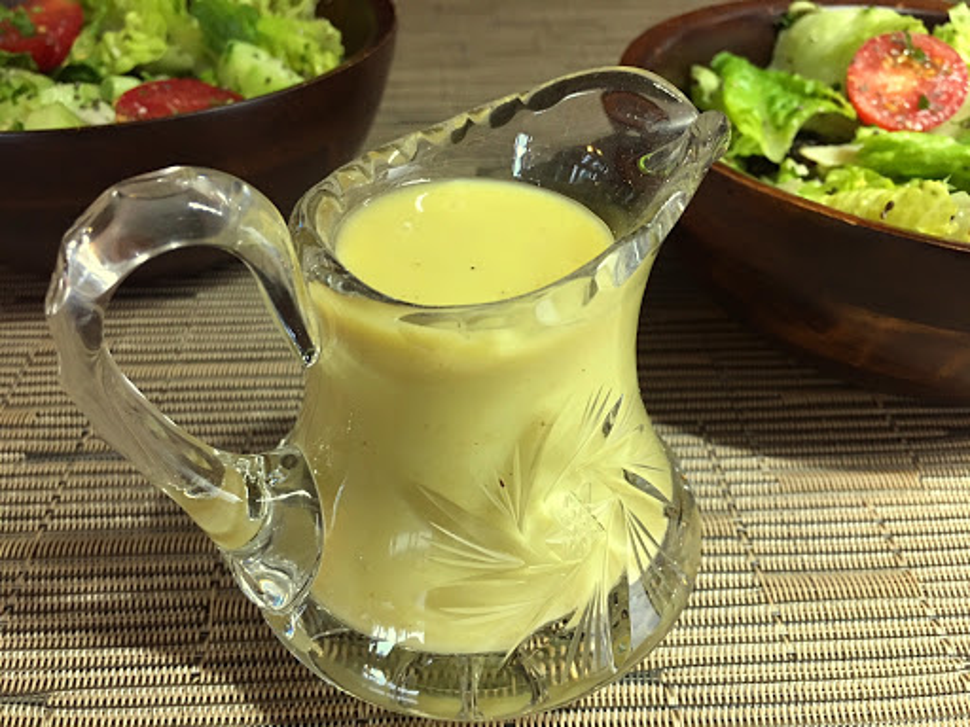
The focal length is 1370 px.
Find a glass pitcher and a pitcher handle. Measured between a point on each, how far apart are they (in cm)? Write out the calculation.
Glass pitcher: at (432, 415), depth: about 25.0 cm
Pitcher handle: at (103, 383), depth: about 23.4 cm
Gap across the image: about 5.6 cm
Depth gap = 25.0 - 23.4 = 1.6 cm
Total distance = sqrt(gap across the image^2 + depth gap^2) = sqrt(5.6^2 + 1.6^2) = 5.8 cm
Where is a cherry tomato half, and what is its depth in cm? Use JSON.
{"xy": [171, 99], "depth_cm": 38.5}
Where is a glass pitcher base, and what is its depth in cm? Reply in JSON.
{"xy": [512, 671], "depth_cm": 26.4}
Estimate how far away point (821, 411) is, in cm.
35.2
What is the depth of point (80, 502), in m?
0.32
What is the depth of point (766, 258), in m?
0.33
